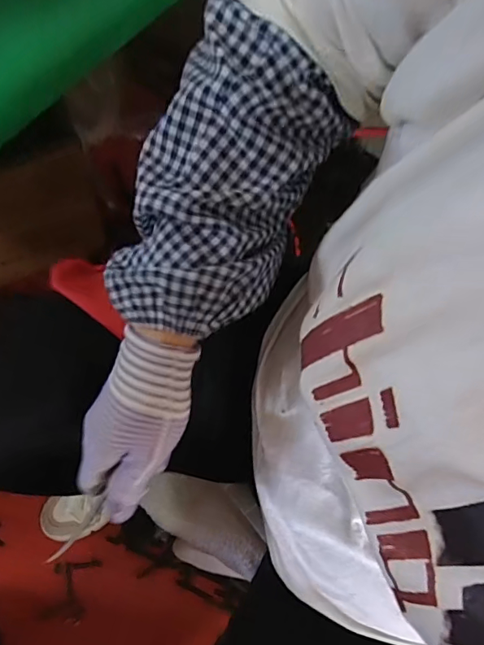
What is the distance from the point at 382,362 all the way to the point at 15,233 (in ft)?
2.492

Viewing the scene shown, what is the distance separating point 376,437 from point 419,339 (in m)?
0.051

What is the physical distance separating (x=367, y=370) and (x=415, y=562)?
9.9 cm

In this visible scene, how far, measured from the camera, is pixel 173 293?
0.959 ft

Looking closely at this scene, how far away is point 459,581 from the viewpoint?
214 millimetres

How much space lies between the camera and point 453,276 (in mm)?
213

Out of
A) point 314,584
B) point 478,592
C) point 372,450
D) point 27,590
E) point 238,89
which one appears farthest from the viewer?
point 27,590

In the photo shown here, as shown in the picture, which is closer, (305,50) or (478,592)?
(478,592)

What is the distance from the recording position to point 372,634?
32.8cm

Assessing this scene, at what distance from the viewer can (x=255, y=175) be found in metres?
0.317

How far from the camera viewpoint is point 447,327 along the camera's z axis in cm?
21.4

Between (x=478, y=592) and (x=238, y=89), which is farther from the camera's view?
(x=238, y=89)

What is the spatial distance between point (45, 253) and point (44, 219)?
0.058 meters

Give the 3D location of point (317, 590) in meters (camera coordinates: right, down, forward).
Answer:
(0.059, 0.205, 0.344)

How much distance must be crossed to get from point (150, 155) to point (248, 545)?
15.05 inches

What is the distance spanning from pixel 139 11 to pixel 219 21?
1.080 feet

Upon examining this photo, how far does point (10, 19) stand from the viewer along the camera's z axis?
1.741ft

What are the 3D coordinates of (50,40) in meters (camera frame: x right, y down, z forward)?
(-0.191, -0.257, 0.552)

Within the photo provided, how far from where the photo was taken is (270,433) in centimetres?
36.1

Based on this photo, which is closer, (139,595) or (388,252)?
(388,252)

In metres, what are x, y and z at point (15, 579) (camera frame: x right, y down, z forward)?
(-0.353, 0.399, 0.663)

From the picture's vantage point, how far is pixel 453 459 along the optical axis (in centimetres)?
20.2

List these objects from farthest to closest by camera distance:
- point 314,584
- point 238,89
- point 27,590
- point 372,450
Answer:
point 27,590, point 314,584, point 238,89, point 372,450
